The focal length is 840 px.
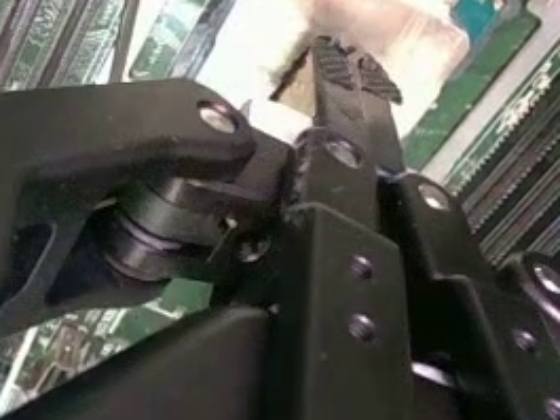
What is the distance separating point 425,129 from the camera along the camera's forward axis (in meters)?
0.175

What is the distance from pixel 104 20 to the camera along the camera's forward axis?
16.2 cm

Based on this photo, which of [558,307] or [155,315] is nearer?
[558,307]

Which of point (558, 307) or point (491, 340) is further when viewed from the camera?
point (558, 307)

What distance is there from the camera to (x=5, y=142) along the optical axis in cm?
8.6

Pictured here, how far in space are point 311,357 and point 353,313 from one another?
11 mm

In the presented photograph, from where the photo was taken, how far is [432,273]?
0.107 metres

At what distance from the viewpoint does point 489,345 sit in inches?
3.65

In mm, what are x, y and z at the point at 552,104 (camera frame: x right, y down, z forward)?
(55, -22, 169)

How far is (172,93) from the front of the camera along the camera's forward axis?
11.3 cm

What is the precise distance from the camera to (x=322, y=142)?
12.5 cm

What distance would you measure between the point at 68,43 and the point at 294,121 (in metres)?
0.052

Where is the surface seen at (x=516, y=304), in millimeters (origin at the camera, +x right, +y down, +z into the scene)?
(29, 12, 104)

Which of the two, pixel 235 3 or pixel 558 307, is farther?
pixel 235 3

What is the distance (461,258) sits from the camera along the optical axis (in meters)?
0.114

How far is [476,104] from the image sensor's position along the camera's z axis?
17.2 cm

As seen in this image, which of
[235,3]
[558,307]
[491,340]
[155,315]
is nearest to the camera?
[491,340]

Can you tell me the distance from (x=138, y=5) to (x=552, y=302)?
9.4 centimetres

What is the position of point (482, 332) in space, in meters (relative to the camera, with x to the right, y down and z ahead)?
(0.023, 0.014, 0.095)

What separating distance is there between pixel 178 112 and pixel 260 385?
0.044 m

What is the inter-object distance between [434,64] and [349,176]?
4.9cm

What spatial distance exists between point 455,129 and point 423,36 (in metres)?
0.027

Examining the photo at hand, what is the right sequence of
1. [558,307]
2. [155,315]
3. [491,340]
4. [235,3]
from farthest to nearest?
[155,315] → [235,3] → [558,307] → [491,340]
